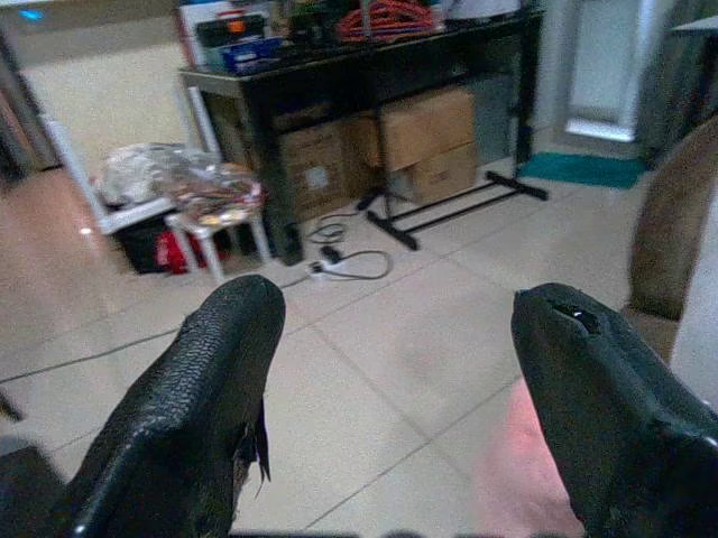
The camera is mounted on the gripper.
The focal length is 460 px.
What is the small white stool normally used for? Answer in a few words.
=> Sitting on
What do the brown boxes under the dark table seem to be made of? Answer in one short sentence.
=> They seem to be made of cardboard.
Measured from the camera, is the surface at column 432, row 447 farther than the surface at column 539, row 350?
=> yes
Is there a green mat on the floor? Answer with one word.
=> Yes
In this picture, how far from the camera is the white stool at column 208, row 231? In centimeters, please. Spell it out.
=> one hundred fifty centimetres
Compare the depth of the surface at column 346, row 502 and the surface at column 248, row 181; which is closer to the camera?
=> the surface at column 346, row 502
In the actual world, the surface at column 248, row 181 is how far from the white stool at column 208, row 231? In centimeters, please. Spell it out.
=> twenty-one centimetres
